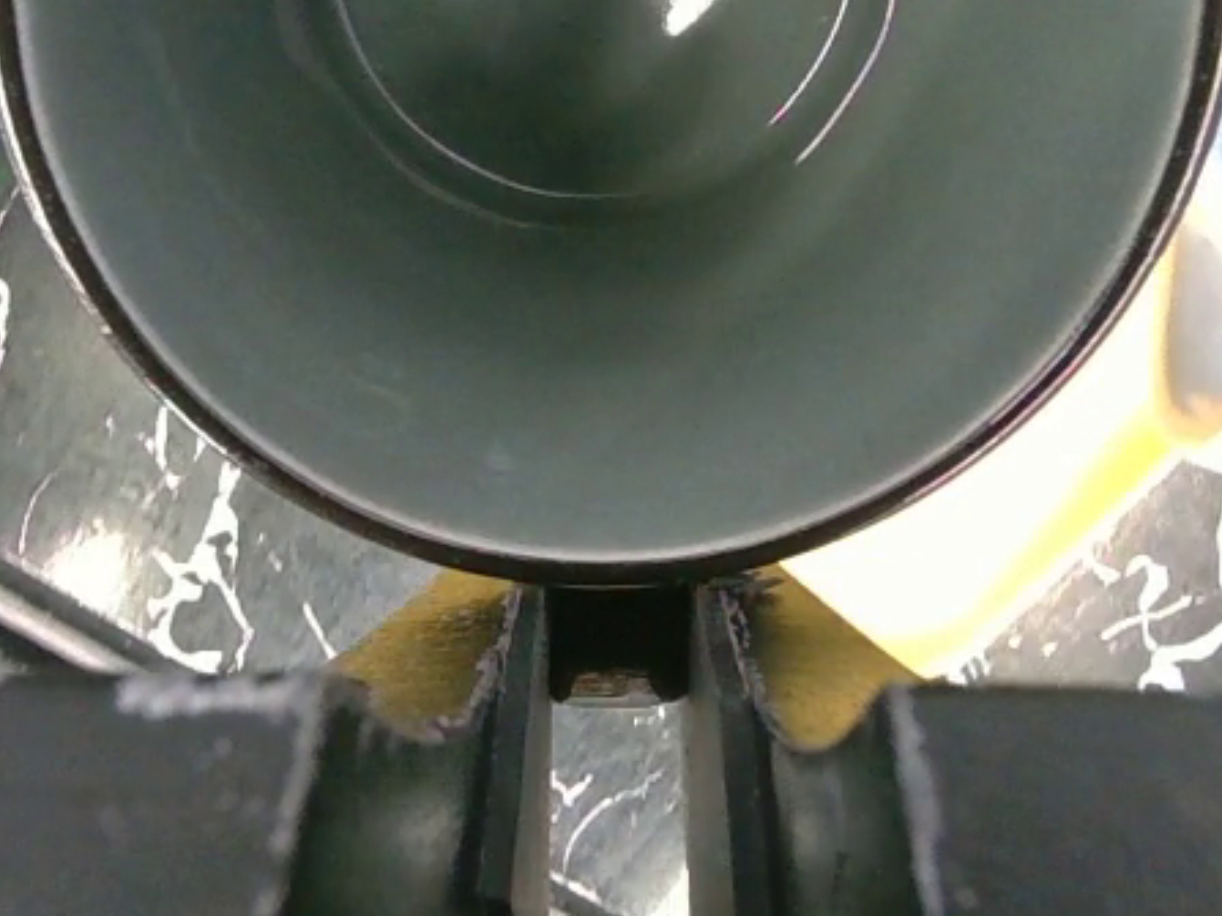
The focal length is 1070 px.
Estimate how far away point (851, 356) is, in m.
0.105
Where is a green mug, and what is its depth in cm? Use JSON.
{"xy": [608, 124], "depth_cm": 14.5}
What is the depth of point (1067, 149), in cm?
9.3
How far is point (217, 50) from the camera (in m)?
0.101
